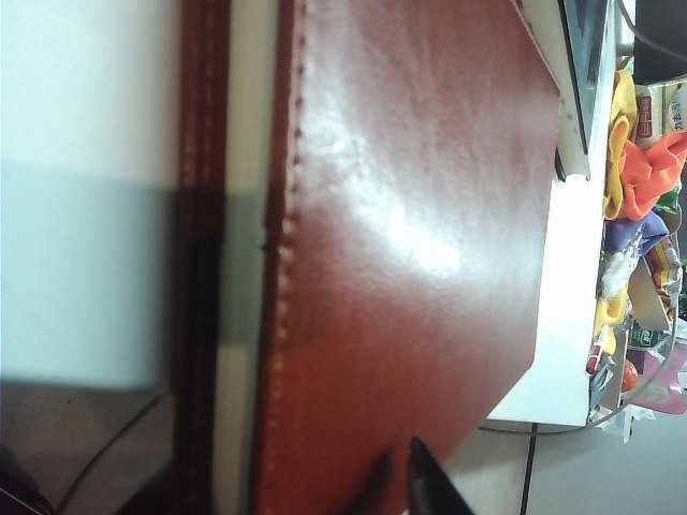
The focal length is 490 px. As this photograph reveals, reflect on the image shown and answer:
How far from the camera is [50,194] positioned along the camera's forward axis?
0.060 metres

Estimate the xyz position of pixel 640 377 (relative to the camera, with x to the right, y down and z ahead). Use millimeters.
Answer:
(650, 268, 1107)

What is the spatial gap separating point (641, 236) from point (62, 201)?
1059 millimetres

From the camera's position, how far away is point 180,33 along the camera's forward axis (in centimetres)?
7.4

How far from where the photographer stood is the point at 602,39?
1.217 feet

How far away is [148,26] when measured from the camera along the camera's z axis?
69mm

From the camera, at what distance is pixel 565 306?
52.9 cm

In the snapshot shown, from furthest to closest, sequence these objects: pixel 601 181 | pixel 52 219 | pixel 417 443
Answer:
pixel 601 181 > pixel 417 443 > pixel 52 219

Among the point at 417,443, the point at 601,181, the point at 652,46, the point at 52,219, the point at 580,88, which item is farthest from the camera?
the point at 652,46

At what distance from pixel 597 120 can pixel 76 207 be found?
68.6cm

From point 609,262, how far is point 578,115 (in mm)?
683

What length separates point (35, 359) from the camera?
61mm

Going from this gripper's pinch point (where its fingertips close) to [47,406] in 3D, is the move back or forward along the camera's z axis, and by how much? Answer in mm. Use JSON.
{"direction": "back", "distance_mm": 32}

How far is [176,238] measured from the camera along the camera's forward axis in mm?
77

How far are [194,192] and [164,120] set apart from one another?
11 mm

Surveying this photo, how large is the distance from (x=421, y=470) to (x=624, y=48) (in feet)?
3.275

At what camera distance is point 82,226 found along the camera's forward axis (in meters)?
0.064

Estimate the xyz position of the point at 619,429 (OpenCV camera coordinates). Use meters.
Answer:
(0.935, 0.599, 1.714)

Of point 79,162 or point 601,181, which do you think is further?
point 601,181

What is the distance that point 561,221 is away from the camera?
1.481 ft

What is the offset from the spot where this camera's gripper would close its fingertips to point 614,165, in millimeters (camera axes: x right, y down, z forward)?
(449, -195, 728)

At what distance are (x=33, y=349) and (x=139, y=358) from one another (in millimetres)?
16

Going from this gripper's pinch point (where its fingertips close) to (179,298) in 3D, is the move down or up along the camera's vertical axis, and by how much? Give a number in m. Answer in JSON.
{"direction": "up", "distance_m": 0.032}

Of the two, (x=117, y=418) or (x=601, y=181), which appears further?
(x=601, y=181)

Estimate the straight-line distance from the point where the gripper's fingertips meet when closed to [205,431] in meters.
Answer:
0.026

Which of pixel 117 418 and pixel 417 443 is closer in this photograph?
pixel 117 418

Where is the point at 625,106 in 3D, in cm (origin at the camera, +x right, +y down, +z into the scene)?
(46.6, -26.1, 83.8)
